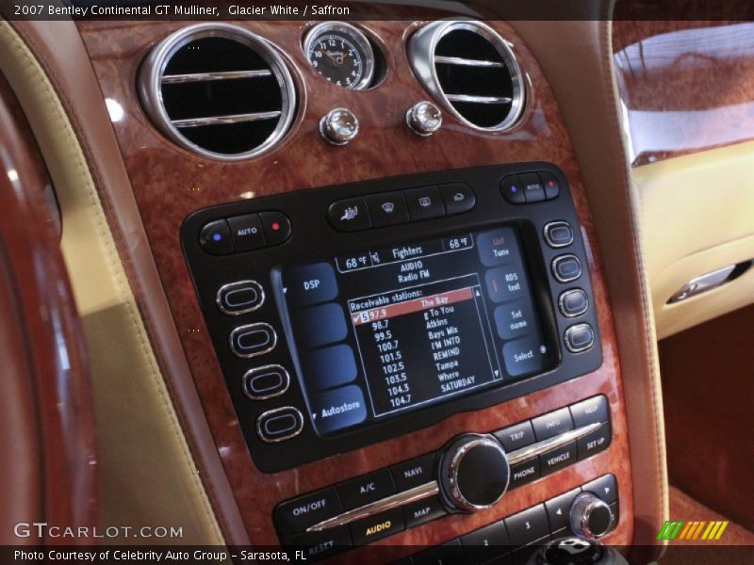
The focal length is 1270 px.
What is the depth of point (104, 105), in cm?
68.6
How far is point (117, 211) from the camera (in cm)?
67.1
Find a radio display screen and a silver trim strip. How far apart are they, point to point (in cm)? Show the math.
Radio display screen: at (412, 326), depth ≈ 75.1 cm
Silver trim strip: at (379, 507), depth ≈ 73.2 cm
Offset in the image plane ≈ 10.5 cm
Depth offset = 75.1 - 73.2 = 1.9 cm
Straight-line distance = √(offset in the image plane² + depth offset²) = √(10.5² + 1.9²) = 10.7 cm
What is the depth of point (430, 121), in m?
0.767
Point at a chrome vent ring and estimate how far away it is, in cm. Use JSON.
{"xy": [219, 91], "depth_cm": 72.4}
